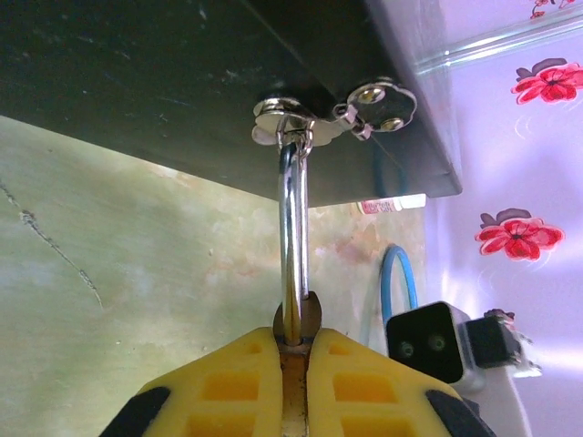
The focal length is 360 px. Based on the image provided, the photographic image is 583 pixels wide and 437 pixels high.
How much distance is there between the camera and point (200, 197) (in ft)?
0.45

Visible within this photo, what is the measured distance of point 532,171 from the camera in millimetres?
590

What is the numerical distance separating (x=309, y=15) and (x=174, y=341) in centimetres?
10.7

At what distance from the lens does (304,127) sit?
0.267 feet

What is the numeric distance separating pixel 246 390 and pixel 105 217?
0.209ft

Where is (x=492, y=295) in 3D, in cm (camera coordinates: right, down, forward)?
(32.4, 12.5, 57.4)

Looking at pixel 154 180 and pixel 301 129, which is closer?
pixel 301 129

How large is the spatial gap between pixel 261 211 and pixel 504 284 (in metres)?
0.54

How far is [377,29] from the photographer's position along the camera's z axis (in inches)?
2.14

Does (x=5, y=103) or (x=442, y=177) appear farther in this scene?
(x=442, y=177)

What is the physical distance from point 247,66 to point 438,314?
0.559 ft

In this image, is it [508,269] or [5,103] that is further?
[508,269]

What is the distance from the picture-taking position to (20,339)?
8.1 cm

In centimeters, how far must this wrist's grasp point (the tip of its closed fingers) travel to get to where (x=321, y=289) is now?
12.9

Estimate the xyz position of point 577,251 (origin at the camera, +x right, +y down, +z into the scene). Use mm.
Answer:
(431, 51, 535)

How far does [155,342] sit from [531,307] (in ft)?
1.99

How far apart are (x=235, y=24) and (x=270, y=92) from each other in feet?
0.07

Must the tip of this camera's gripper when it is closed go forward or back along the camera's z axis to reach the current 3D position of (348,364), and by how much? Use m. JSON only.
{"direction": "back", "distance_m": 0.022}

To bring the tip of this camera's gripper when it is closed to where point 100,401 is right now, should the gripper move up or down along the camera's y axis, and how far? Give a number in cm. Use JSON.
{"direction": "down", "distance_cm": 1.9}

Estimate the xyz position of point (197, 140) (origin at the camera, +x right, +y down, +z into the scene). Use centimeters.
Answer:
(-2.6, -2.2, 10.0)

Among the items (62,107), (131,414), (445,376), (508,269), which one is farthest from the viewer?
(508,269)

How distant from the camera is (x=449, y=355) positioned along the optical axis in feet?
0.57

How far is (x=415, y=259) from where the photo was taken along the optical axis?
0.50 metres

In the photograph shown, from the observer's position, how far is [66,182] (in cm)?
9.3

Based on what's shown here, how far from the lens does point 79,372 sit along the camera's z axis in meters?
0.09

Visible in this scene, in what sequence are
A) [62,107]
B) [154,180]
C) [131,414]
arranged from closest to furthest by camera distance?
[131,414] < [62,107] < [154,180]

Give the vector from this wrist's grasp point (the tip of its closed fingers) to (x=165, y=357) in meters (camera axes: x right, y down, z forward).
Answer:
(-0.042, 0.015, 0.020)
